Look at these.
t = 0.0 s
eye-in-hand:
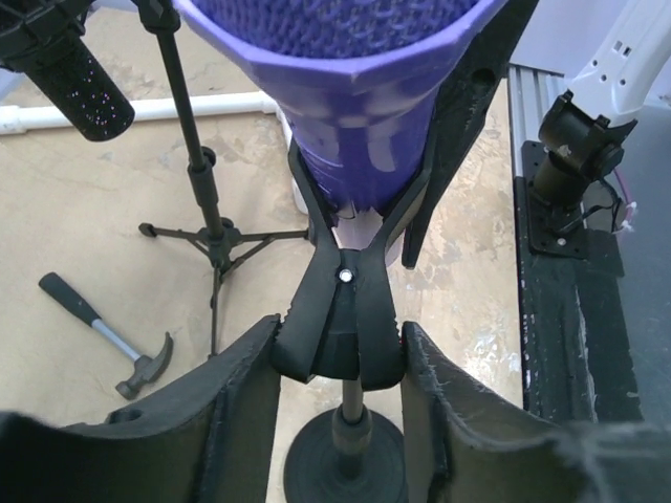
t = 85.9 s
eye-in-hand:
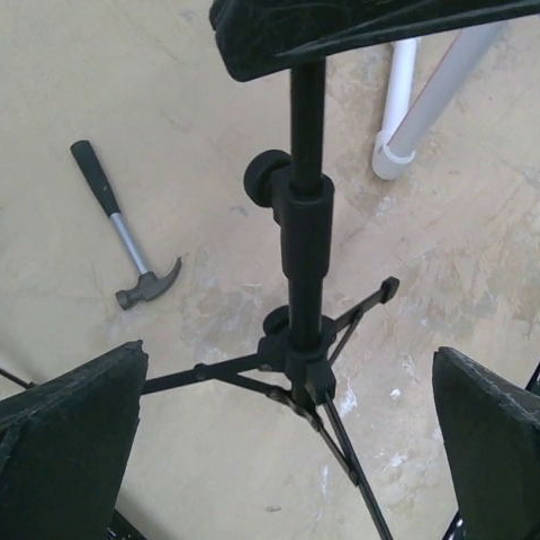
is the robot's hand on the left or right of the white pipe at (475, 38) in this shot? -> Left
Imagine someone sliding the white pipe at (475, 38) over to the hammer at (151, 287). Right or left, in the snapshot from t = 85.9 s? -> Left
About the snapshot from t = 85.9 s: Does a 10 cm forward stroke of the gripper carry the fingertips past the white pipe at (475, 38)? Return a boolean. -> False
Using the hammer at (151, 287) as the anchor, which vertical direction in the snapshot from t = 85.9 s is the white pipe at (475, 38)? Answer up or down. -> Up
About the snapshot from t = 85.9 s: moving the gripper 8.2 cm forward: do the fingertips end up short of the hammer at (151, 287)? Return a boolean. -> True
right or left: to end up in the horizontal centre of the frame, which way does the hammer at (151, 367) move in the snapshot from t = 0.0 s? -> Right
